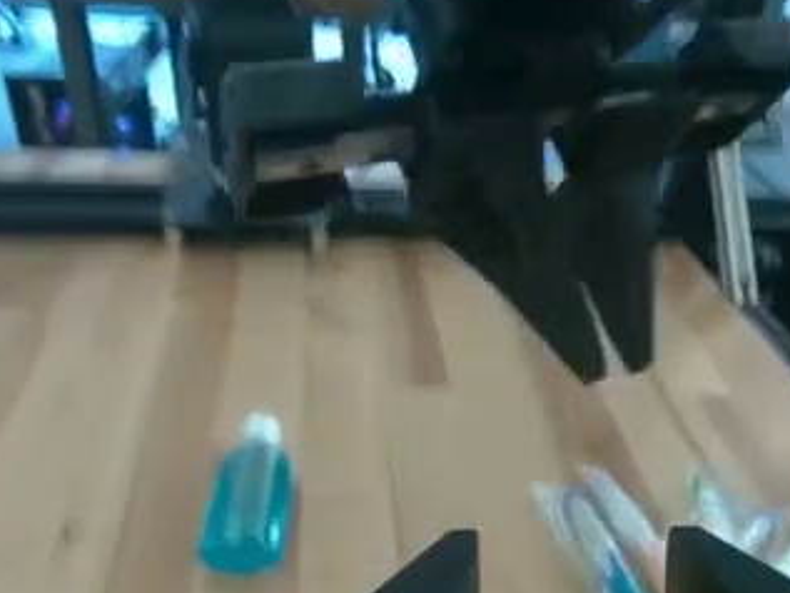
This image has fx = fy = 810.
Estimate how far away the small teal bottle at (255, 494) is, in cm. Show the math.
True size ≈ 3.5 cm
Edges: (215, 488), (292, 500)
Apparent size = √((292 − 215)² + (500 − 488)²) = 78 px
Depth = focal length × true size / apparent size = 810 × 3.5 / 78 = 36.3 cm
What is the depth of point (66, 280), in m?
0.543
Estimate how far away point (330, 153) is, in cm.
22.1
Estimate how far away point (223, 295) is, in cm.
54.8
